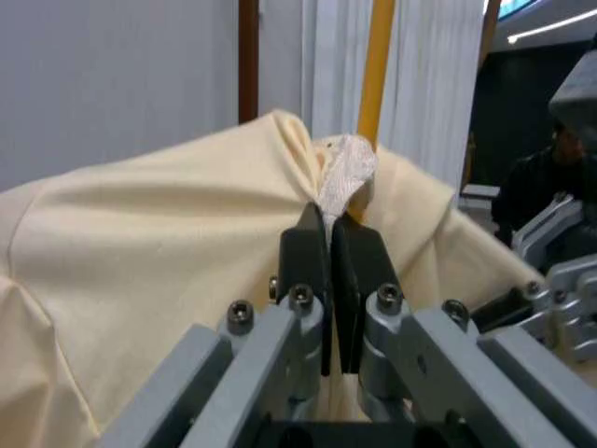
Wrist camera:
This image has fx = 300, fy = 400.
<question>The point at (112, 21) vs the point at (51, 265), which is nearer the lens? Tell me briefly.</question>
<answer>That would be the point at (51, 265).</answer>
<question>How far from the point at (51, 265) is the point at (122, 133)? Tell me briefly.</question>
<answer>Roughly 543 mm.</answer>
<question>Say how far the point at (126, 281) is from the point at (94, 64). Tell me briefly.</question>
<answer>The distance is about 561 mm.</answer>
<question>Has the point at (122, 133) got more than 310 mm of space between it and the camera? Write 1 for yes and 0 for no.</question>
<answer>1</answer>
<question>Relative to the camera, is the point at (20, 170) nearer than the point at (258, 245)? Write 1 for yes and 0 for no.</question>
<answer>0</answer>
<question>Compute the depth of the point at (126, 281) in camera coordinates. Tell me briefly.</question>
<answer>Roughly 143 mm.</answer>
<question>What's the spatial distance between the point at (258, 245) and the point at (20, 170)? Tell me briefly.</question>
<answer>Roughly 551 mm.</answer>
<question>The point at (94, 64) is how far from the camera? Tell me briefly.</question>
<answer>About 555 mm from the camera.</answer>
